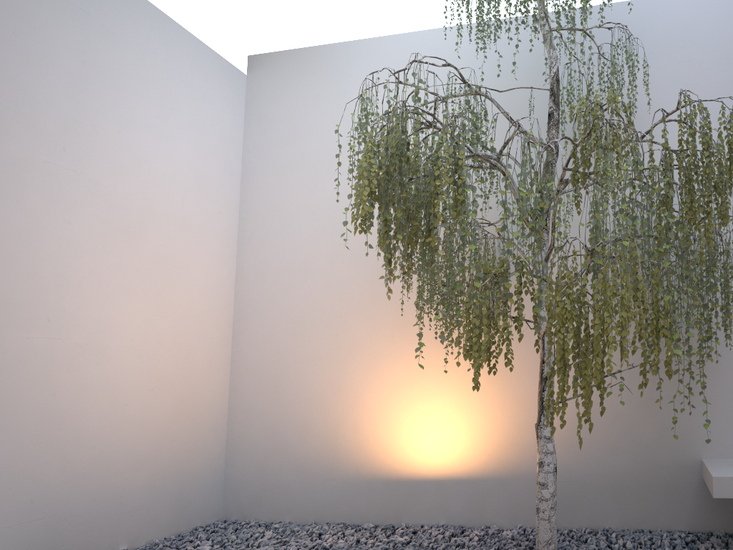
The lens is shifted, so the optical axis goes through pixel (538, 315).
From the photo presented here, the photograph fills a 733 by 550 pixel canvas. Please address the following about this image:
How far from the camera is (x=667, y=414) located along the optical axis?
3635mm

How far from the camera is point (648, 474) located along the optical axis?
362cm

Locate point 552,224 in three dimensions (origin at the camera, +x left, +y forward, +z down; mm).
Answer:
(-80, 3156, -478)

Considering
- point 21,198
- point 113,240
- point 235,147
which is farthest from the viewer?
point 235,147

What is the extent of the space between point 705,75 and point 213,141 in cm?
333

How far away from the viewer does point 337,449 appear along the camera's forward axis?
4023mm

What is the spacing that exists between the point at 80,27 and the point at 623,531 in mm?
4114

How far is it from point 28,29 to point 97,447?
2.13 meters

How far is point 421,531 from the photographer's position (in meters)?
3.70

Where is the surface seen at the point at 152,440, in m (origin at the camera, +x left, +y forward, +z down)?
(2.27, 3.58, 0.74)

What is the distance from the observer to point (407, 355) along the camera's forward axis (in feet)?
13.1

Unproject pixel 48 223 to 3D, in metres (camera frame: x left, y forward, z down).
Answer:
(2.44, 3.00, -0.46)

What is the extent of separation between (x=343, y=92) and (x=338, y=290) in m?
1.44

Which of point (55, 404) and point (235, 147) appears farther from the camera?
point (235, 147)

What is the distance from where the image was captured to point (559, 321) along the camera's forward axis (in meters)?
2.27

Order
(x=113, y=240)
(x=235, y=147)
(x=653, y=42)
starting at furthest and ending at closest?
1. (x=235, y=147)
2. (x=653, y=42)
3. (x=113, y=240)

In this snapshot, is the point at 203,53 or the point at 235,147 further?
the point at 235,147

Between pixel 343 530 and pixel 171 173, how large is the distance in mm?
2508

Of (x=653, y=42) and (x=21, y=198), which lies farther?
(x=653, y=42)

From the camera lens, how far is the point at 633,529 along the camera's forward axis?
360 centimetres

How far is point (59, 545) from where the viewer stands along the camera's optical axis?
9.87ft

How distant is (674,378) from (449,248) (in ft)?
5.14

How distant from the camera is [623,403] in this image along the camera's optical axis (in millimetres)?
3358
